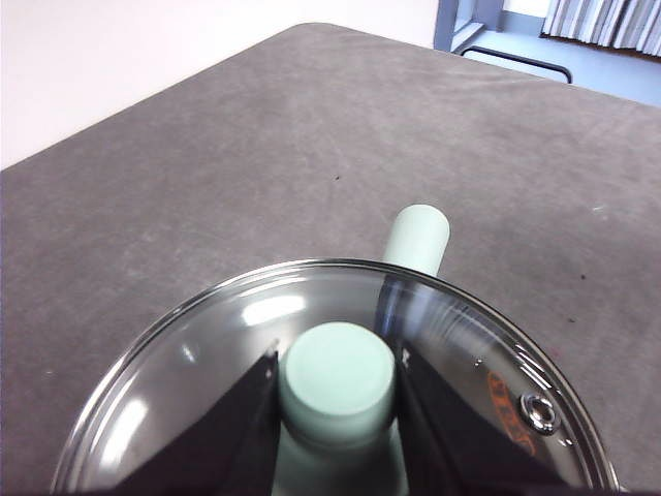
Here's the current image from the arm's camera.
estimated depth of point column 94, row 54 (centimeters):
51.7
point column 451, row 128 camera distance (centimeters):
56.4
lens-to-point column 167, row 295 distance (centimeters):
36.6
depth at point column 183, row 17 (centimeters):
59.8
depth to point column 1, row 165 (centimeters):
47.5
